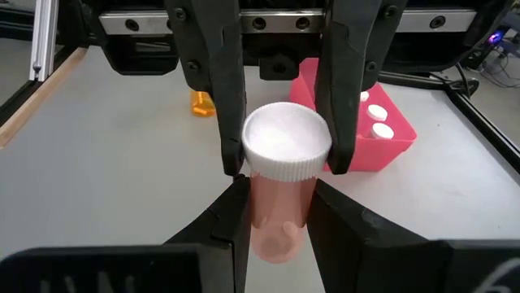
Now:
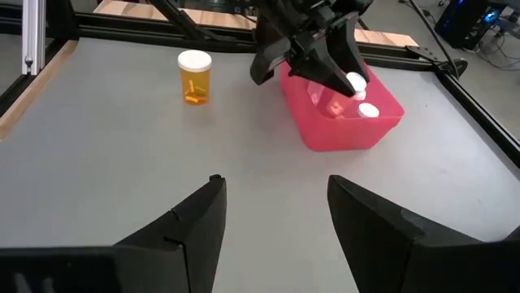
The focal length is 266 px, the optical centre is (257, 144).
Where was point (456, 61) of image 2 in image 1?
[468, 80]
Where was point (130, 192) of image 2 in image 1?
[133, 207]
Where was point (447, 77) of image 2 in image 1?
[458, 96]
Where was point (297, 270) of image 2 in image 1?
out of view
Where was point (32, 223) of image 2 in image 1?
[29, 237]
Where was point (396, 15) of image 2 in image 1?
hidden
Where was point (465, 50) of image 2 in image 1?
[468, 69]
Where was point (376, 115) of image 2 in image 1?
[390, 136]
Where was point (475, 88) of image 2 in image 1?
[480, 107]
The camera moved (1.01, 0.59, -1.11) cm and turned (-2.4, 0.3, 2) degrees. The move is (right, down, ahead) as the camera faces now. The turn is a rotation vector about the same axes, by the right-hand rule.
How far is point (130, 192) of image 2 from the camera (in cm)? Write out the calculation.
Same point in image 1: (133, 207)
Lens distortion: small
Corrected for the turn = (133, 207) rotated by (2.4, -0.3, -2) degrees = (135, 200)
Shift in y = 200 − 192 = 8 px, too small to triangulate
Depth ≈ 28.3 cm
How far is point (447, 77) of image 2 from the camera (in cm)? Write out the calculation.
Same point in image 1: (458, 96)
Lens distortion: small
Corrected for the turn = (458, 96) rotated by (2.4, -0.3, -2) degrees = (456, 78)
Shift in x = 456 − 447 = 9 px, too small to triangulate
Depth ≈ 52.8 cm
